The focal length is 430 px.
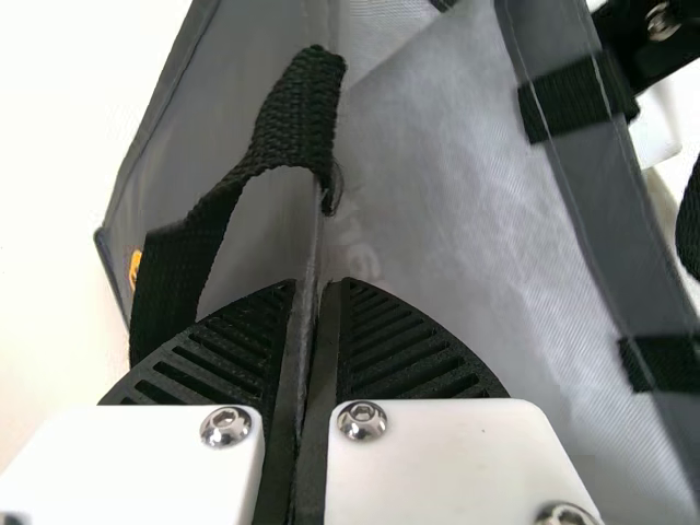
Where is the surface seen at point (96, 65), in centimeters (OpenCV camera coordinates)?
(-29.2, -22.6, 48.8)

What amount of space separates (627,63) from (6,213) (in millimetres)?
495

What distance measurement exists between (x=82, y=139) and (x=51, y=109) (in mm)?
41

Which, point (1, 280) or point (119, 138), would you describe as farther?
point (119, 138)

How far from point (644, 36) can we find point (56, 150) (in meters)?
0.501

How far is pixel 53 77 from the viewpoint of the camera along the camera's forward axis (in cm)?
46.0

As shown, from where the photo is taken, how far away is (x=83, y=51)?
0.484 meters

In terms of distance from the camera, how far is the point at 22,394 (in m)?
0.369

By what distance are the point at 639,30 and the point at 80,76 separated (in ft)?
1.738

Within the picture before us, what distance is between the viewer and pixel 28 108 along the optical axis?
17.24 inches

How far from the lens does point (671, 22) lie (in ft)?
0.532

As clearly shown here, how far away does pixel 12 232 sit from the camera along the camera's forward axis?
40.0cm

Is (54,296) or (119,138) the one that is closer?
(54,296)

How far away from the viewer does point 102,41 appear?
0.485 metres

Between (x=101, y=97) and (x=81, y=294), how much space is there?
0.745ft

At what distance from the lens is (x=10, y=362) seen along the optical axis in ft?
1.219

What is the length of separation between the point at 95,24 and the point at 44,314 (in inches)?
12.71

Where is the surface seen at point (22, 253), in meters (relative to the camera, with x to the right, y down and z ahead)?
(-0.308, -0.008, 0.399)

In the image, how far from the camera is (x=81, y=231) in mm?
431

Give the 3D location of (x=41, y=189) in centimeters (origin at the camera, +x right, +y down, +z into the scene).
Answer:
(-30.8, -7.1, 42.2)
